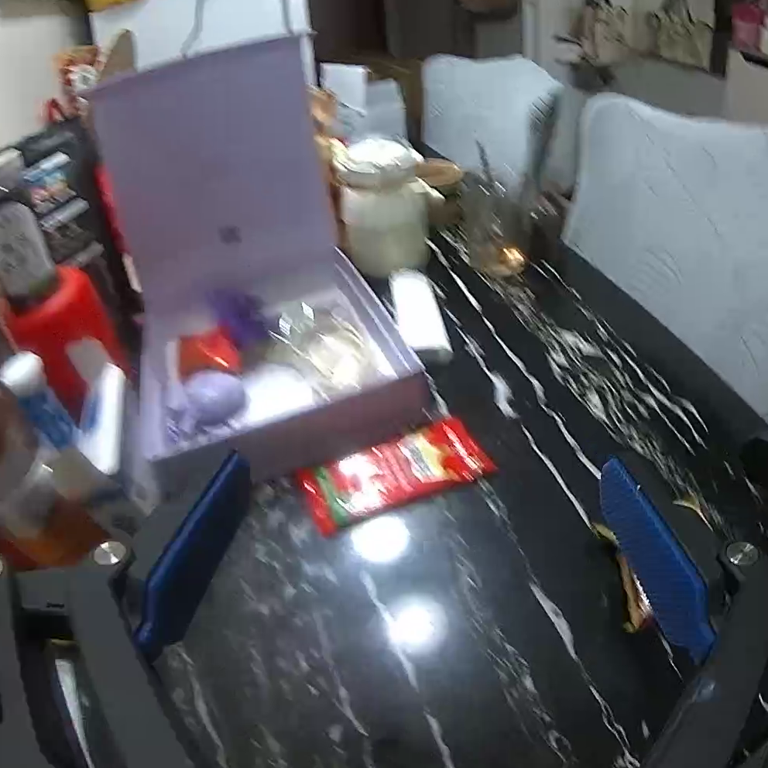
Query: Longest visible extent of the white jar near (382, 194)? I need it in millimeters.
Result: around 150 millimeters
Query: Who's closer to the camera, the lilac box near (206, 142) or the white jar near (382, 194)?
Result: the lilac box
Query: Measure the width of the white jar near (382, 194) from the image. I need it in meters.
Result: around 0.092 meters
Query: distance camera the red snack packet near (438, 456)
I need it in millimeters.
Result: around 345 millimeters
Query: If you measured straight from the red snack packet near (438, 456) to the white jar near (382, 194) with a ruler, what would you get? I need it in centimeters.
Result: around 27.5 centimeters
